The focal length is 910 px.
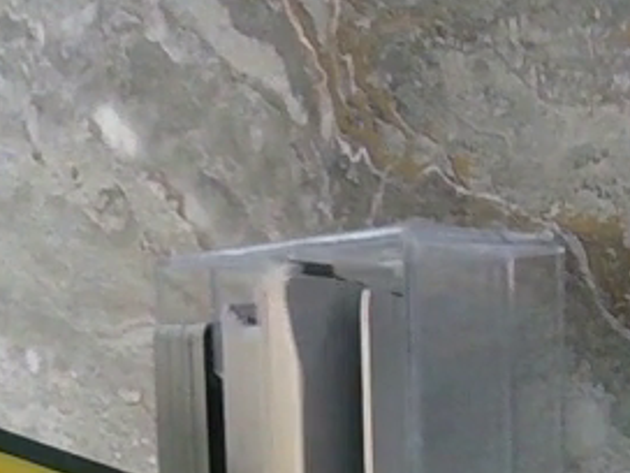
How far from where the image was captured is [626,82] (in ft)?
0.55

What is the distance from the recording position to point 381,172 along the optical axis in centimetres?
21.6

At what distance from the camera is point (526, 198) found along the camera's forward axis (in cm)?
18.3

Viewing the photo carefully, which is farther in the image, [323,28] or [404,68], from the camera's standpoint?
[323,28]

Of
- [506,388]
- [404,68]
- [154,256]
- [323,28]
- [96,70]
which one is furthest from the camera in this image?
[96,70]

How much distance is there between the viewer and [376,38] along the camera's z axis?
0.716ft

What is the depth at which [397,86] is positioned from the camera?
0.697 feet

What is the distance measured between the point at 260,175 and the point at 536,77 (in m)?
0.09

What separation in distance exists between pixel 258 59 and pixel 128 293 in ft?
0.33

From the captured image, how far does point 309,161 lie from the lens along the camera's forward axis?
0.777 feet

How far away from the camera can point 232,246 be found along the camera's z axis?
26.3 cm

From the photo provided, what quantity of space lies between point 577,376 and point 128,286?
17.9 cm

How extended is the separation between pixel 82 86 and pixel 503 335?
22.3 cm

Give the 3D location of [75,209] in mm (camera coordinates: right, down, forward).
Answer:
(-87, -9, 341)

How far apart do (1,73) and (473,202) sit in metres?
0.27

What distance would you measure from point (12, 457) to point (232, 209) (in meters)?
0.14

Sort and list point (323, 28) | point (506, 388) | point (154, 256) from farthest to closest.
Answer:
point (154, 256)
point (323, 28)
point (506, 388)

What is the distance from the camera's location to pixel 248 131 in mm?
257

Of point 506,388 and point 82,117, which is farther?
point 82,117

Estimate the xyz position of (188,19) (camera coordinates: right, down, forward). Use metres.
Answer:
(-0.037, -0.063, 0.281)

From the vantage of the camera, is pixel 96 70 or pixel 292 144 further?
pixel 96 70

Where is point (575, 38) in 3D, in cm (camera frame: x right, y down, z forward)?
(5.0, -3.7, 17.5)

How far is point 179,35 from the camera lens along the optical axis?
0.28m
